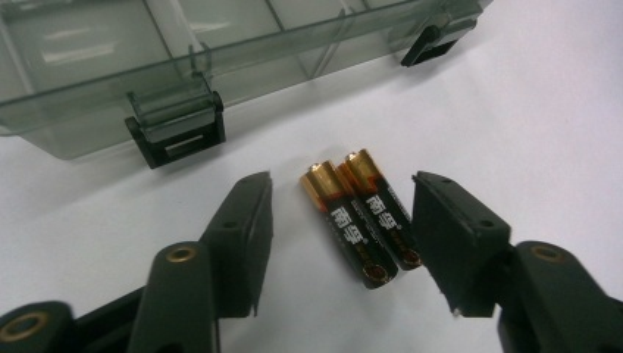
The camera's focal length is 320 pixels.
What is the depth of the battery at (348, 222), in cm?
11.5
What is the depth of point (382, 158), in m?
0.141
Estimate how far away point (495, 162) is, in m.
0.161
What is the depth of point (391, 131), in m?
0.146
